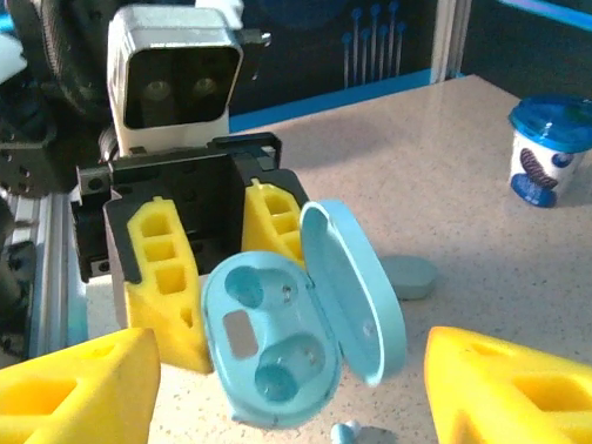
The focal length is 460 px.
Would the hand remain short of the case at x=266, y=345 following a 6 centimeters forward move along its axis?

no

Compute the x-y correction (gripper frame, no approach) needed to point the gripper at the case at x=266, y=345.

0.7 centimeters left; 3.7 centimeters down

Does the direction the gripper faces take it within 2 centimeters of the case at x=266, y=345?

no

